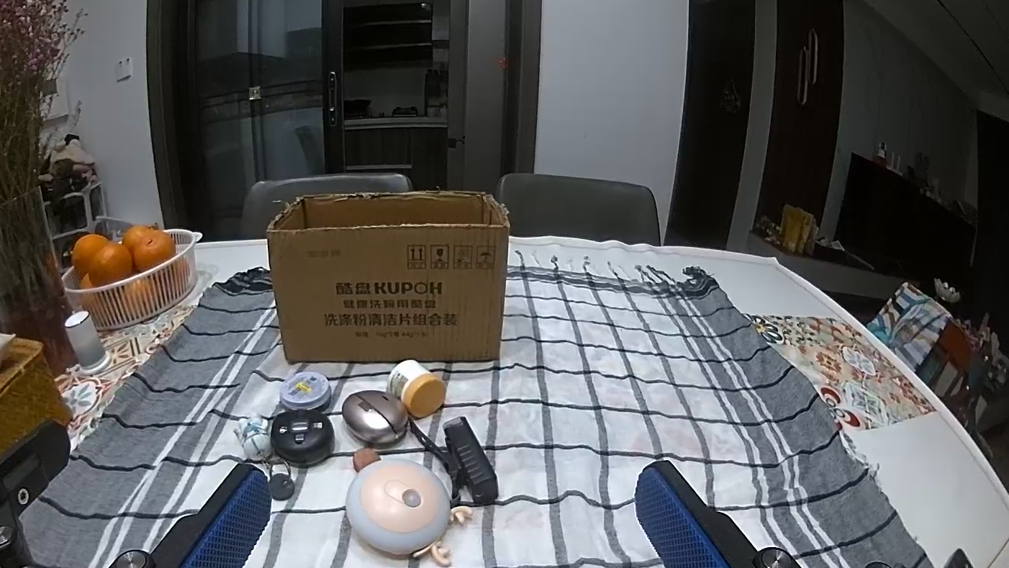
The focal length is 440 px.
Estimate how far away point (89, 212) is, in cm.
137.1
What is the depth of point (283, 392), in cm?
39.7
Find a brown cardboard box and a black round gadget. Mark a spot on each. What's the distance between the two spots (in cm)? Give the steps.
Brown cardboard box: pixel (374, 276), depth ≈ 41.3 cm
Black round gadget: pixel (302, 435), depth ≈ 33.8 cm
Offset in the image plane ≈ 14.5 cm
Depth offset = 41.3 − 33.8 = 7.5 cm
Total distance = √(offset in the image plane² + depth offset²) = √(14.5² + 7.5²) = 16.3 cm
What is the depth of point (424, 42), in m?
2.996
